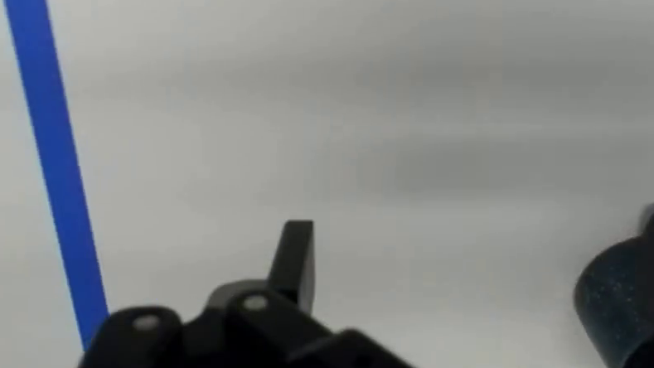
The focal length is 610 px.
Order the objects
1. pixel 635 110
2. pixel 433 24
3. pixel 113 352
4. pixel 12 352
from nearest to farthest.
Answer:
pixel 113 352 < pixel 433 24 < pixel 635 110 < pixel 12 352

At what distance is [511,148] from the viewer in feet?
1.28

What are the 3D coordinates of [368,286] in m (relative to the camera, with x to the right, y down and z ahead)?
(0.030, 0.074, 0.439)

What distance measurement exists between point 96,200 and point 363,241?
179 millimetres

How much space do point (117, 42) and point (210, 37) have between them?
54 millimetres

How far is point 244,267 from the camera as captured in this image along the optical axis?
43.0cm

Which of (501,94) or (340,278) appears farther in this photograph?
(340,278)

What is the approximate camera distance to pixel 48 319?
0.45 m

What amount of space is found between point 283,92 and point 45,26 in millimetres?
139

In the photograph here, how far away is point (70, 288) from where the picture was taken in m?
0.44

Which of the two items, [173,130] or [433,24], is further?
[173,130]

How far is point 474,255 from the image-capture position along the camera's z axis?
428 millimetres

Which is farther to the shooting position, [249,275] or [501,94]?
[249,275]

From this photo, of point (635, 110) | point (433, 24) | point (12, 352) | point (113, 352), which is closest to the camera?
point (113, 352)

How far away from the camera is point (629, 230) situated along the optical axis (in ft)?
1.38

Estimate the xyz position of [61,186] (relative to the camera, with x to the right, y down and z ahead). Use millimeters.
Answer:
(-170, 2, 402)

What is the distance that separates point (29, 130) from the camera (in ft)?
1.26

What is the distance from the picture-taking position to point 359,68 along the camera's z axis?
1.205ft

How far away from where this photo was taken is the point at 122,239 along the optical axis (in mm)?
420

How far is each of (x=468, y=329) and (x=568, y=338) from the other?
3.10 inches

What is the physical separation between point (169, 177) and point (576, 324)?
1.039ft

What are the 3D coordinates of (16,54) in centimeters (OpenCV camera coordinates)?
(-18.0, -7.6, 36.3)

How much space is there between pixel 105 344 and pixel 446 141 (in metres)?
0.31
